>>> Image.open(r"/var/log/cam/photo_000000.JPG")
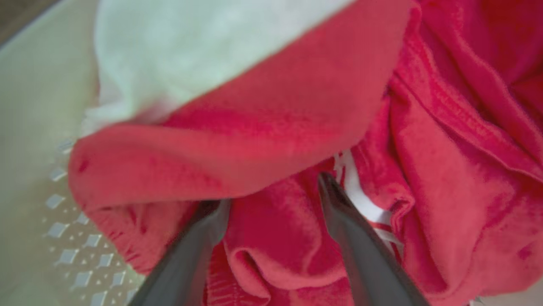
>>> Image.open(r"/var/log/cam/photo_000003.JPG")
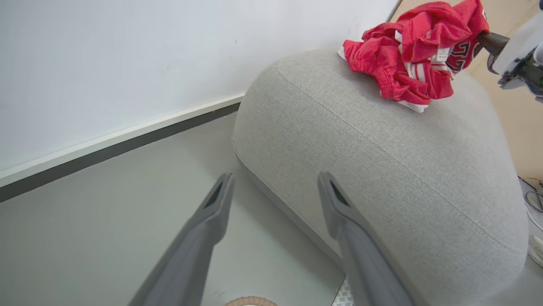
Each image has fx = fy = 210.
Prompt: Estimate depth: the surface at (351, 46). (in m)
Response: 0.390 meters

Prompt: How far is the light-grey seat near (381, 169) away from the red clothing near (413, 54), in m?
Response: 0.189 meters

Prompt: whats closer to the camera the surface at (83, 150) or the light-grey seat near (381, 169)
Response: The light-grey seat near (381, 169)

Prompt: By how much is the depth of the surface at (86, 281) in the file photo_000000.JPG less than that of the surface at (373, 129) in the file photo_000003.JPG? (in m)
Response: 0.223 meters

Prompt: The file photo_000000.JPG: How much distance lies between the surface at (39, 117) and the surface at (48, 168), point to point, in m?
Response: 0.026 meters

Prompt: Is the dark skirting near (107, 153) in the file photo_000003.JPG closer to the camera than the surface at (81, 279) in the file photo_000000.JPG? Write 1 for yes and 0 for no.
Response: 0

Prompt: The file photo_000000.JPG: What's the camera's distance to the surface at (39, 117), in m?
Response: 0.077 meters

